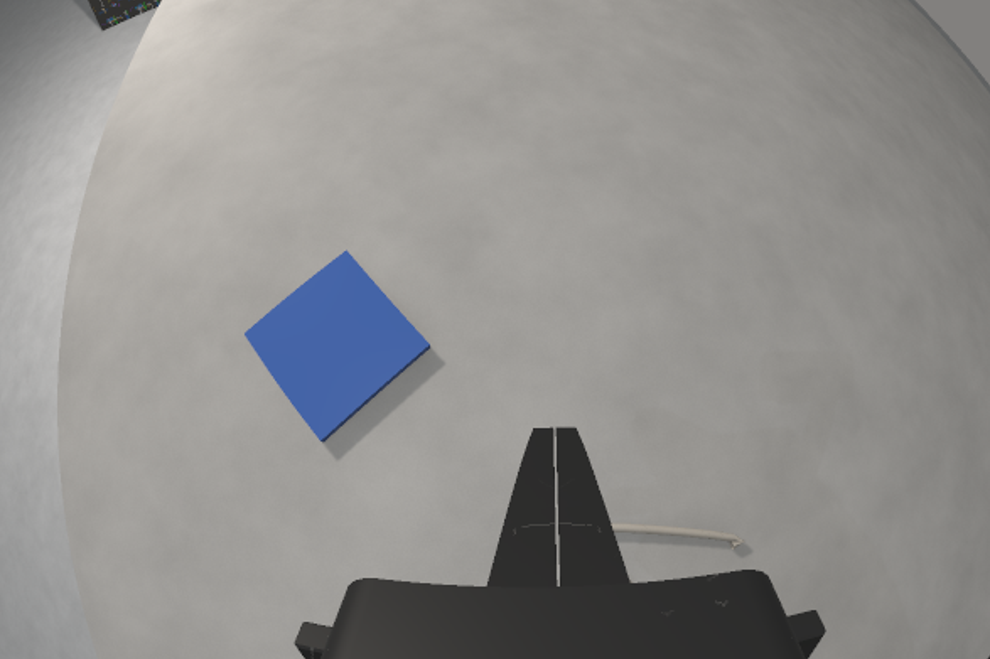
The end effector points straight at the surface at x=302, y=523 after shifting 10.7 cm left and 6.0 cm down.
The end effector points straight at the tile after shifting 9.7 cm left and 0.1 cm up.
The end effector points straight at the surface at x=127, y=408 after shifting 21.2 cm left and 2.0 cm down.
The end effector points straight at the surface at x=852, y=472 after shifting 16.7 cm right and 8.0 cm down.
The camera sees the surface at x=852, y=472 at a depth of 22.1 cm.
The fingertips would draw even with the tile after a forward move of 6.8 cm.
